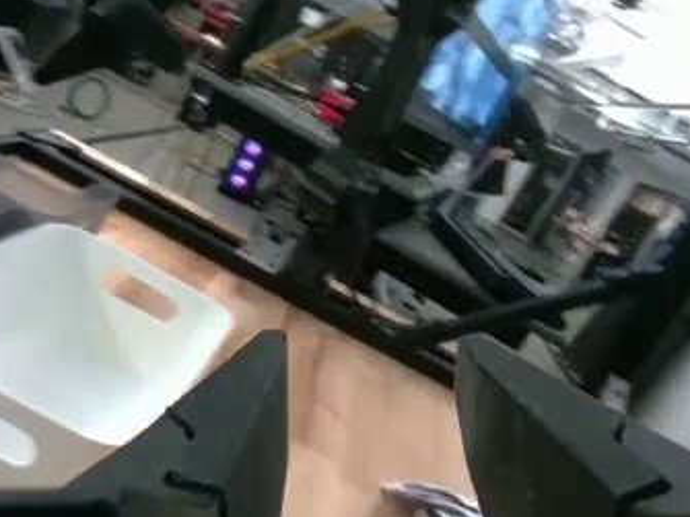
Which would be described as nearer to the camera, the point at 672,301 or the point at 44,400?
the point at 44,400

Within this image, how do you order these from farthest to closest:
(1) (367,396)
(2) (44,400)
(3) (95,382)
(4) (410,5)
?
(4) (410,5) > (1) (367,396) > (3) (95,382) > (2) (44,400)

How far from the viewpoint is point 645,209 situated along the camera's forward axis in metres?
3.803

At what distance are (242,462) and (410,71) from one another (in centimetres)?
67.7

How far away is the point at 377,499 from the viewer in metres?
0.408

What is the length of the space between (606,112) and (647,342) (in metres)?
3.638

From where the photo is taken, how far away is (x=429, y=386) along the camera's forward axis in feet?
1.915

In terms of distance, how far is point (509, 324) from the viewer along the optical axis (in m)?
0.762

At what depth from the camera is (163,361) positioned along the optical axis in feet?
1.377

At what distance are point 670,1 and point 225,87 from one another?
12.400ft

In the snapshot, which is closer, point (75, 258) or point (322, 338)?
point (75, 258)

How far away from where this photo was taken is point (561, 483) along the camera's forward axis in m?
0.073

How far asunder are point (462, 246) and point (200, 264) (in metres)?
0.475

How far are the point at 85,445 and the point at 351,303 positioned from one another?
0.459 meters

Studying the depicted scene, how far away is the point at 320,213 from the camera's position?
2.537ft

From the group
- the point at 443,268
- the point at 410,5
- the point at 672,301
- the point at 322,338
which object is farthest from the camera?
the point at 443,268

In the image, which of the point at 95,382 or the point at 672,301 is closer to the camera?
the point at 95,382

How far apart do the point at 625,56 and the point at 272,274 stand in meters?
4.061

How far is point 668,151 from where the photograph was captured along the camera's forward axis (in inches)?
157.14

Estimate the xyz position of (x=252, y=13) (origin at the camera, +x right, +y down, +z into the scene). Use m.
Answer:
(-0.162, -0.426, 1.144)

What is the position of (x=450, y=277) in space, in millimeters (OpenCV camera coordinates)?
(145, 25, 936)

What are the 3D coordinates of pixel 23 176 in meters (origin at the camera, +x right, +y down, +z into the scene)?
(-0.277, -0.071, 0.560)

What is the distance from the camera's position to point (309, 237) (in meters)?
0.779
